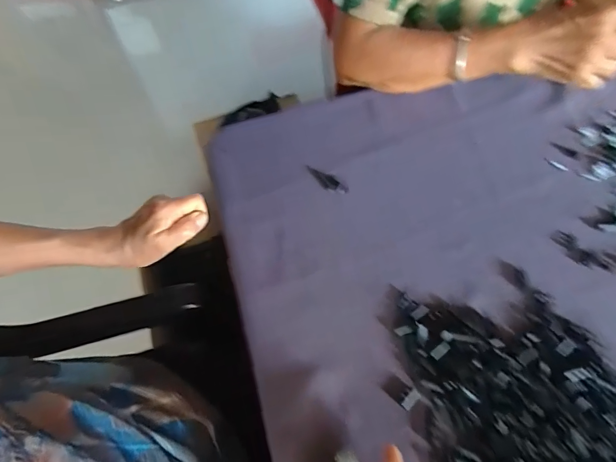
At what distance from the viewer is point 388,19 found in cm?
49.2

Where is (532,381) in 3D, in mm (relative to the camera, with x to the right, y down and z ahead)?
(191, 128, 315)

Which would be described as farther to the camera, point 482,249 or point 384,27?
point 384,27

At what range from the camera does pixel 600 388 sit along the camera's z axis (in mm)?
310

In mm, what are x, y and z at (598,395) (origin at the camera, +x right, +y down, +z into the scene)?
(240, 136, 307)

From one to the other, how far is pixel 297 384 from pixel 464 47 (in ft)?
1.41

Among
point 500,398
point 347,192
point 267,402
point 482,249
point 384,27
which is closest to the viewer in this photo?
point 500,398

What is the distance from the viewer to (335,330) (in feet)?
1.19

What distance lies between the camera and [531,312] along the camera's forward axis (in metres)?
0.35

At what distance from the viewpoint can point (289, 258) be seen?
0.41m

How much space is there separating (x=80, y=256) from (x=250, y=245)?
0.559 feet

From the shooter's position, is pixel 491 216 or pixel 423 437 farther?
pixel 491 216

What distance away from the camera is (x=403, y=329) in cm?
35.1

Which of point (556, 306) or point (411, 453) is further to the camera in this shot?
point (556, 306)

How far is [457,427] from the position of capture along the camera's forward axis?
0.30 metres

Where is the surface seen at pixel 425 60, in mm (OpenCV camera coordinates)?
(153, -220, 480)

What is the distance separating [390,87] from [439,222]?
0.22 meters

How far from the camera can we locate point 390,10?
480 mm

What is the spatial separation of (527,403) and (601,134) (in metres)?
0.36

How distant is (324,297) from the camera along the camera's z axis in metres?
0.38

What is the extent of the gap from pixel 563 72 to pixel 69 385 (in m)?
0.59

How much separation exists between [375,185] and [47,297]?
0.39 m

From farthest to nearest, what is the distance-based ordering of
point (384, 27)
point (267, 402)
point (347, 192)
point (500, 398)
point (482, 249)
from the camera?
point (384, 27) > point (347, 192) > point (482, 249) > point (267, 402) > point (500, 398)
